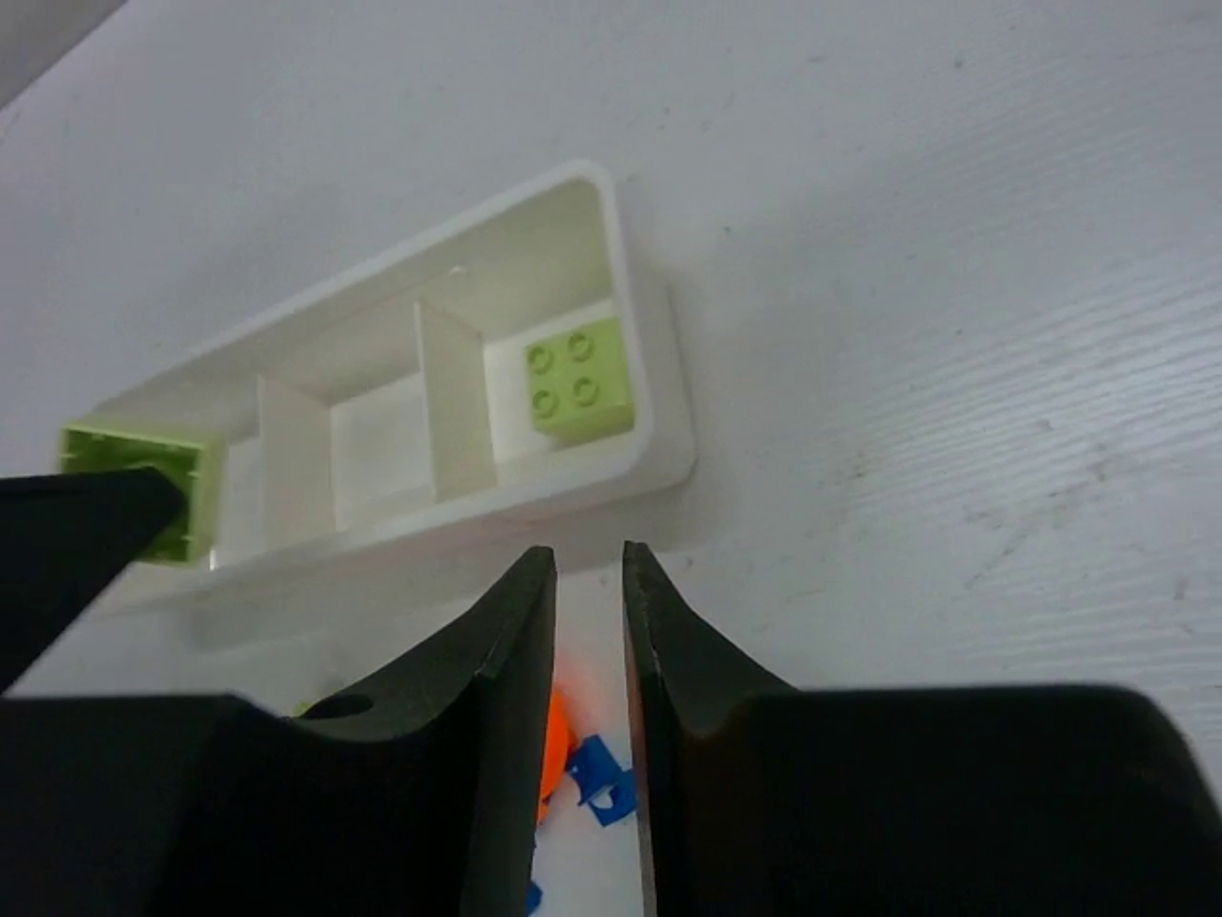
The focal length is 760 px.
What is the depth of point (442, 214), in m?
0.332
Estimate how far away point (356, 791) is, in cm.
4.4
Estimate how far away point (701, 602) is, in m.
0.246
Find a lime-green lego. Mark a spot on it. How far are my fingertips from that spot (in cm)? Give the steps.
Where the fingertips would meet: at (588, 561), depth ≈ 14.9 cm
Lime-green lego: at (575, 367), depth ≈ 25.5 cm
Ahead = object depth - fingertip depth = 25.5 - 14.9 = 10.6 cm
Right of the fingertips ≈ -0.8 cm
Down from the fingertips ≈ -5.2 cm
Distance = sqrt(ahead^2 + right^2 + down^2) = sqrt(10.6^2 + (-0.8)^2 + (-5.2)^2) = 11.8 cm
